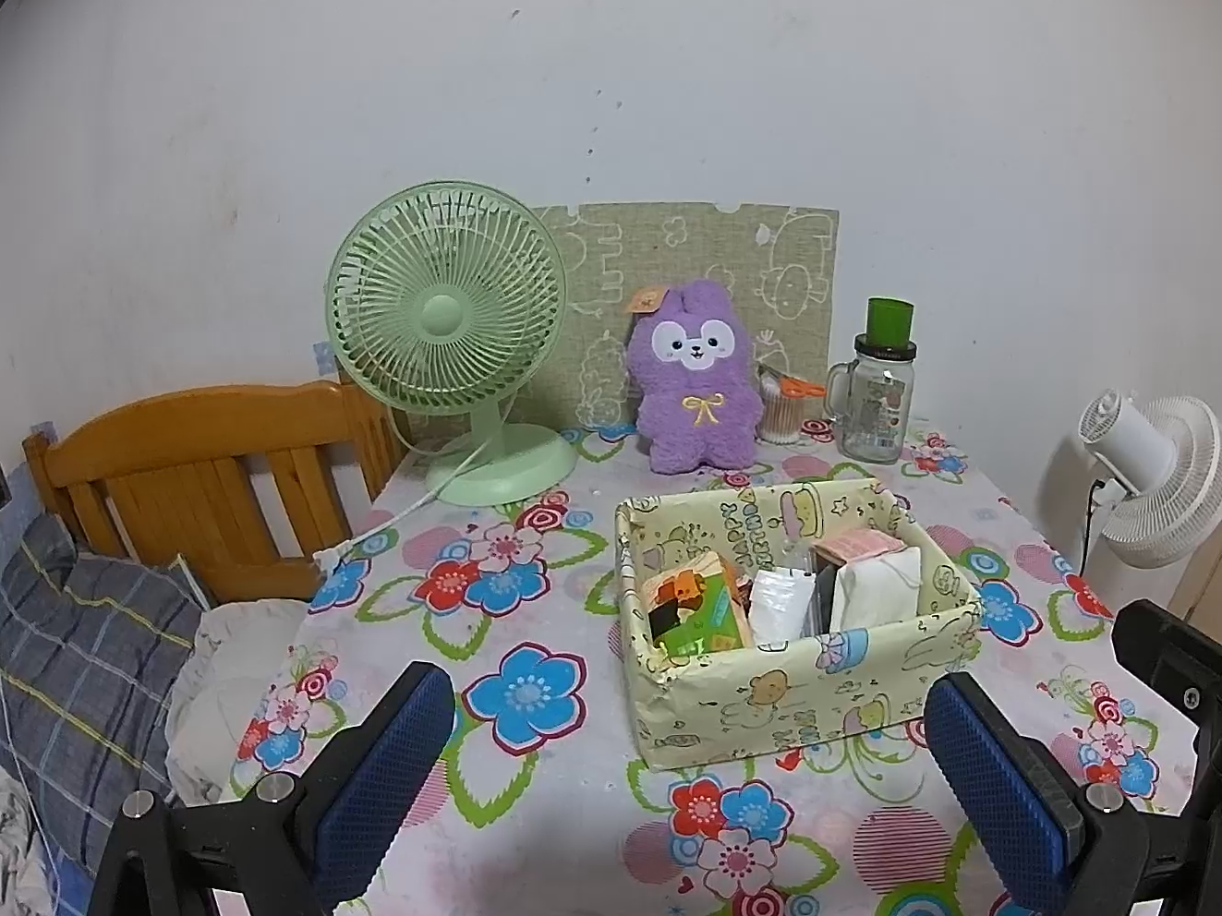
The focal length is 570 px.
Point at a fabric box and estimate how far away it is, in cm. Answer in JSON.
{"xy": [800, 655], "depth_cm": 26.1}
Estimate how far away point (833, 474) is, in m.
0.62
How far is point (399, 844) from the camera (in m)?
0.25
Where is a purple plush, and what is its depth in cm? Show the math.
Position in the image: (698, 378)
Edges: (640, 388), (751, 368)
Size in pixels = sqrt((751 - 640)^2 + (388 - 368)^2) = 113 px
True size: about 12.4 cm
Depth = focal length * true size / size in pixels = 570 * 12.4 / 113 = 62.5 cm
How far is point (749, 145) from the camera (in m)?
0.57
